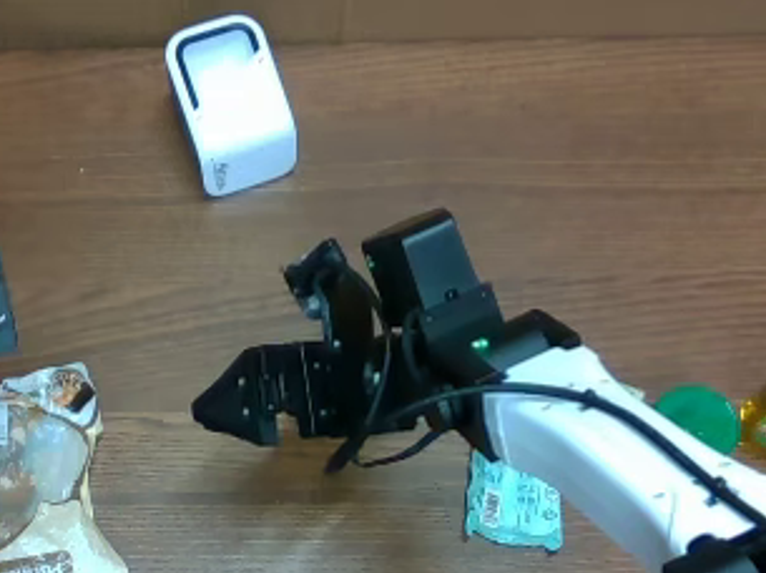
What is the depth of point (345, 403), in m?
0.77
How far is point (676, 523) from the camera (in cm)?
49.2
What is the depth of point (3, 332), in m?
0.72
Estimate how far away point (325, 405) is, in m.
0.77
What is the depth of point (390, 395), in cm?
74.8
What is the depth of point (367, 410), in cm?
76.2
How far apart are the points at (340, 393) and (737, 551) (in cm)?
34.0
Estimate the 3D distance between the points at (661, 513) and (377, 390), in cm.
27.1
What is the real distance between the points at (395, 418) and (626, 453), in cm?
23.5
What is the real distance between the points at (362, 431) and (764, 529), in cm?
34.9
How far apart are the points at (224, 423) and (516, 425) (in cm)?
24.8
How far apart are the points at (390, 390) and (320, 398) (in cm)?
4.8
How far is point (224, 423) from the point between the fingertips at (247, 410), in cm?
6.2
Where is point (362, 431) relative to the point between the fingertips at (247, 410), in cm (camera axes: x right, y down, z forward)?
8.0, 1.6, -6.2
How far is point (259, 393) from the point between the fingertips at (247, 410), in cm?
10.3
